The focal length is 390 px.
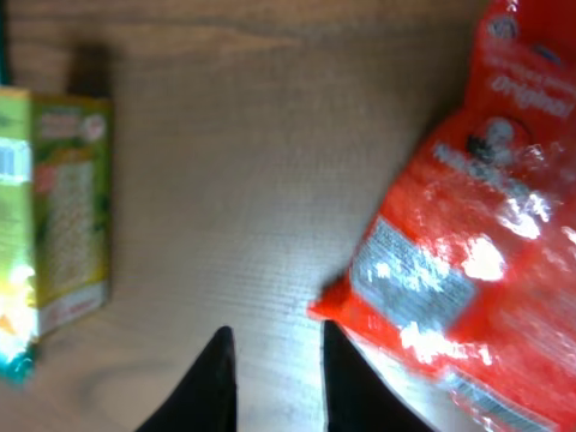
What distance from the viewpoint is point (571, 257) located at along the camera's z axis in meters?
0.13

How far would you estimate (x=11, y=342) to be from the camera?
27.2cm

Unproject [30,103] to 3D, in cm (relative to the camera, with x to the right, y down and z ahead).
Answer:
(-11.9, -5.2, 17.3)

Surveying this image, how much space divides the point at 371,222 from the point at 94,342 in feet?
0.68

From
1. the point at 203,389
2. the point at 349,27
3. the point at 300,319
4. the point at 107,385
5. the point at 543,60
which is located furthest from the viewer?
the point at 107,385

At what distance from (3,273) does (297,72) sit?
7.11 inches

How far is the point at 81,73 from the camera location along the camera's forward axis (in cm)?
22.4

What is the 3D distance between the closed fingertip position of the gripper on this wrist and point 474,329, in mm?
91

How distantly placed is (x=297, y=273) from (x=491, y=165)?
103 millimetres

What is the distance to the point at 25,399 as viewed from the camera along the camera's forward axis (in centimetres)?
29.9

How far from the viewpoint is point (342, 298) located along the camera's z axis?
176mm

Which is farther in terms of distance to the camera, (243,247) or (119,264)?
(119,264)

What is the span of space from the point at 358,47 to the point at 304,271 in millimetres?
108

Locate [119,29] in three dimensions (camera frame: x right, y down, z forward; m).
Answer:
(-0.094, -0.104, 0.211)

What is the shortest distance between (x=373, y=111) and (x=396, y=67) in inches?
0.78

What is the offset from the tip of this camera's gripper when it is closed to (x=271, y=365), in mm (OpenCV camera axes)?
(-4, 48, 120)

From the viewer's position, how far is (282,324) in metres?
0.21

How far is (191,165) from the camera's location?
210 mm

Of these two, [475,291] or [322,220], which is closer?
[475,291]

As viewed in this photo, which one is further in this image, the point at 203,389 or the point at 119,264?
the point at 119,264

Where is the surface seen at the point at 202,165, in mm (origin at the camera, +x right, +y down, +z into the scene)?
(-46, -27, 208)

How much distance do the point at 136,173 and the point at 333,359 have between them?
0.19 metres

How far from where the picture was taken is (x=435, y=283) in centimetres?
15.1

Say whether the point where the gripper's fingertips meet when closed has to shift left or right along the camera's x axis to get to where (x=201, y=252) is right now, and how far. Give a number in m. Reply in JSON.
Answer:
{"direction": "left", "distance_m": 0.044}

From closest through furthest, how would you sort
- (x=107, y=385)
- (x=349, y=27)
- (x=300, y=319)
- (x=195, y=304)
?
(x=349, y=27) → (x=300, y=319) → (x=195, y=304) → (x=107, y=385)

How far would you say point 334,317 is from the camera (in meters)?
0.18

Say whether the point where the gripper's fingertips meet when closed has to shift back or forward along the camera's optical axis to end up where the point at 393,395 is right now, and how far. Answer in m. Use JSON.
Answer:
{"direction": "back", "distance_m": 0.032}
